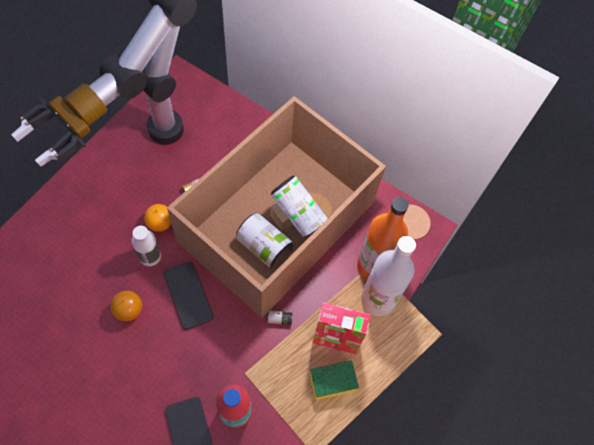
[INFO] distance the bottle @ [389, 279] to the battery @ [280, 317] (meters): 0.3
[INFO] shallower of the battery @ [280, 317] and pixel [319, 72]: battery @ [280, 317]
[INFO] sensor-to-pixel [225, 192] distance (meters): 1.4
[INFO] camera depth of the sponge @ [333, 380] (meters): 1.3
[INFO] pixel [225, 192] → the sponge @ [333, 380] length (meters): 0.5
[INFO] deeper of pixel [378, 403] and the bottle @ [389, 279]: pixel [378, 403]
